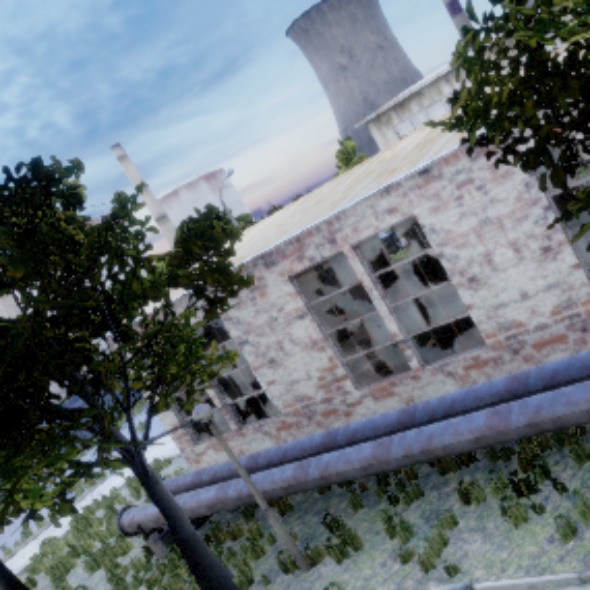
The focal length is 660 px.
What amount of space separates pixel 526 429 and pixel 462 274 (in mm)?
4119

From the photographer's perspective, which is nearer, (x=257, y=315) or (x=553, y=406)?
(x=553, y=406)

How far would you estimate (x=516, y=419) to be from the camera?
31.2ft

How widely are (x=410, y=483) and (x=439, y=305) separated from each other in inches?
462

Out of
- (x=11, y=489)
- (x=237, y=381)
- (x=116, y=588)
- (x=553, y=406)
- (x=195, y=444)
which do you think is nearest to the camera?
(x=553, y=406)

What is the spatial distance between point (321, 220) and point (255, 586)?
7046 mm

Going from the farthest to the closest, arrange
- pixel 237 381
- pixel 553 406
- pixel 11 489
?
pixel 237 381, pixel 11 489, pixel 553 406

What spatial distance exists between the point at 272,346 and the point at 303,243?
10.2ft

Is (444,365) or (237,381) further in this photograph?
(237,381)

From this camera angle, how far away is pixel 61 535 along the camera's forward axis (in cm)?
2441

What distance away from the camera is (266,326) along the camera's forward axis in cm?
1636

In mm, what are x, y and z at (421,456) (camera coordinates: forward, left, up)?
(10804, -2149, -2684)

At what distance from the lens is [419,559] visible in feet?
31.0

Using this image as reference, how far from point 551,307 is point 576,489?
14.7 feet

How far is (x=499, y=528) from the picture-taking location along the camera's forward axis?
30.7 feet

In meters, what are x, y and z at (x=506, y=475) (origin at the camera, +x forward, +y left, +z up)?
(10.56, -3.54, -3.01)

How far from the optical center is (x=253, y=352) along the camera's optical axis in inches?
669

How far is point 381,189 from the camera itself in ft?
42.6

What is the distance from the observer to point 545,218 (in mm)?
11319

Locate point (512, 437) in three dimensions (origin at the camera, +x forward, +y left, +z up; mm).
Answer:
(9661, -3338, -2193)

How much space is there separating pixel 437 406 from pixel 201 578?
5.14m

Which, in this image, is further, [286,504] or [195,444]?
[195,444]

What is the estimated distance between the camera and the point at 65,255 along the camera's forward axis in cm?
1062
